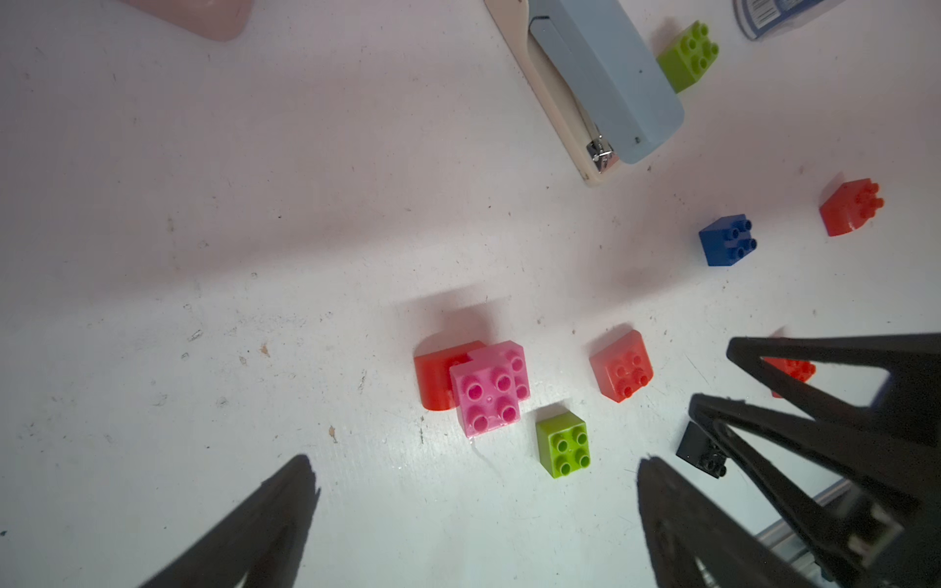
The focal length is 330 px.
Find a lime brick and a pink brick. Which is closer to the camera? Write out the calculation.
Lime brick: pixel (560, 431), depth ≈ 23.2 cm
Pink brick: pixel (488, 380), depth ≈ 17.5 cm
Comparison: 17.5 < 23.2
Answer: pink brick
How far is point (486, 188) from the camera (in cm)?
22.8
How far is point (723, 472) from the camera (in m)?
0.278
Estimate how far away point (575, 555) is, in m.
0.264
